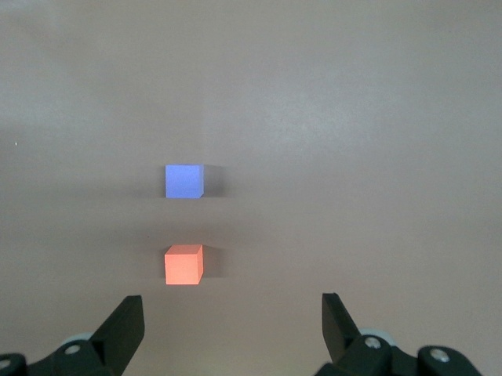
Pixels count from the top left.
How far above or below the gripper's pointing line does the blue block at (183, 178) sit in the in-hand camera, in m? Return JSON. Positive means down.
=> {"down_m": -0.035}
What lateral offset do the fingertips have to make up to be aligned with the blue block at (183, 178), in m? Return JSON. Positive means right.
=> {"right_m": -0.110}
I'd like the distance from the camera to the orange block at (183, 258). (Unit: m) Return JSON.
=> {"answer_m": 0.572}
Would the gripper still be short of the blue block at (183, 178) after advancing 0.2 m in the direction it points? Return JSON.
=> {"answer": true}
How far do I need to slide sideways to line up with the orange block at (183, 258), in m? Return JSON. Positive means right.
=> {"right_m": -0.116}
